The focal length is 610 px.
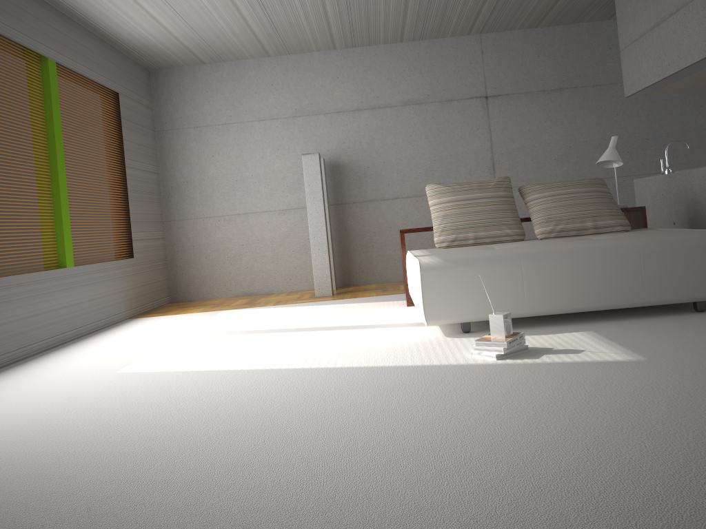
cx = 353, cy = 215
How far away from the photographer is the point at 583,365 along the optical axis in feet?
9.90

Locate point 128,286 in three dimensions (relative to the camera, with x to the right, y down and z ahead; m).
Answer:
(-2.52, 0.79, 6.86)

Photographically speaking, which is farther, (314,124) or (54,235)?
(314,124)

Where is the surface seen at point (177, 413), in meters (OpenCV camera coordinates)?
(-0.82, 0.93, 2.86)

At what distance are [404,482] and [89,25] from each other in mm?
6053

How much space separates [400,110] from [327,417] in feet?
19.5

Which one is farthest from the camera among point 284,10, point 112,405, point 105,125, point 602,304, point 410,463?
point 105,125

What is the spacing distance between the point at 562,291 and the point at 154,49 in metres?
5.65

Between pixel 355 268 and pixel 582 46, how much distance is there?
13.7 ft

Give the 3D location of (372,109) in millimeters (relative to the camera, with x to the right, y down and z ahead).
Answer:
(260, -1413, 8068)

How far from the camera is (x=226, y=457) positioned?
2229 millimetres

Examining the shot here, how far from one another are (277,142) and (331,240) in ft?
5.02

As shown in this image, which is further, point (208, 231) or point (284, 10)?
point (208, 231)

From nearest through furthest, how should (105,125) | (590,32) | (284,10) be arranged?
(284,10), (105,125), (590,32)

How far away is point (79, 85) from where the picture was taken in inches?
261

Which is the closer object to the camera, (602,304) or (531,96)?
(602,304)

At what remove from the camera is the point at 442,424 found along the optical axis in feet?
7.74

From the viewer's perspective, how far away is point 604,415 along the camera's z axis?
229cm

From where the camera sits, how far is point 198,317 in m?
6.35

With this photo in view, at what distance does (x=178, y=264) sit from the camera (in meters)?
8.16

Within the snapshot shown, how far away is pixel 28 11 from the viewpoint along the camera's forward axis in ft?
17.5

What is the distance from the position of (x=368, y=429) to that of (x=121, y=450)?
983 mm

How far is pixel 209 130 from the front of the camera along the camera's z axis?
8154 mm
